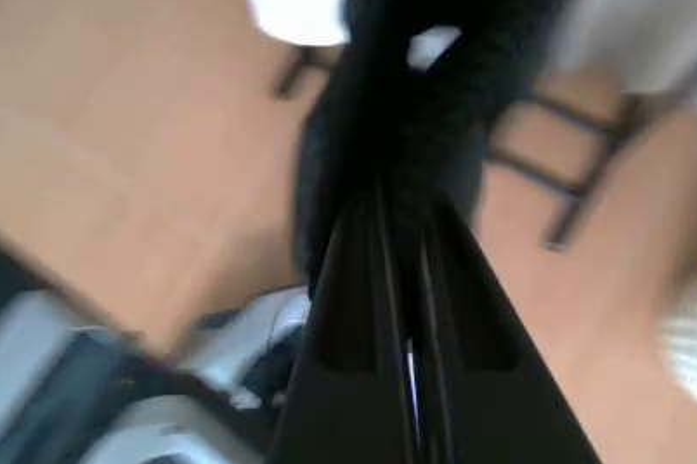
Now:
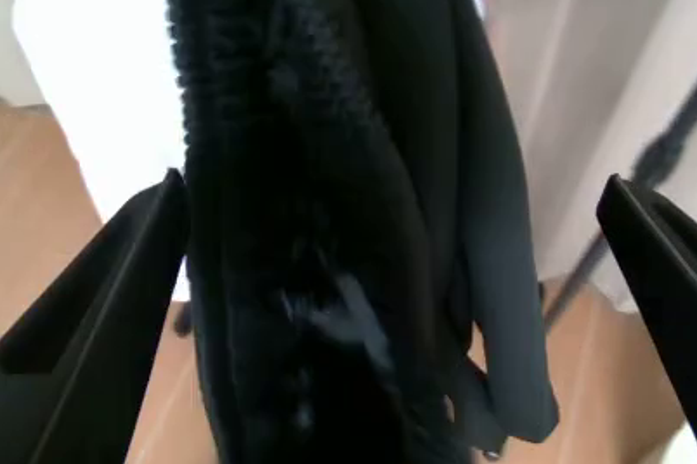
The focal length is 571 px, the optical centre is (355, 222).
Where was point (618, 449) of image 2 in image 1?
[684, 260]
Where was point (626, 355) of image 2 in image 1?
out of view
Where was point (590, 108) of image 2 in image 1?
out of view
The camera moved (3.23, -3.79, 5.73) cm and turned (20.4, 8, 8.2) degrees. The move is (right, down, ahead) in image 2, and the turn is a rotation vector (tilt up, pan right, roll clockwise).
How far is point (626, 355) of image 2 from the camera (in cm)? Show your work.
In image 1: out of view, so can't triangulate
Depth ≈ 126.2 cm
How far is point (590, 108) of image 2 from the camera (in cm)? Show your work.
In image 1: out of view, so can't triangulate
Depth ≈ 79.0 cm
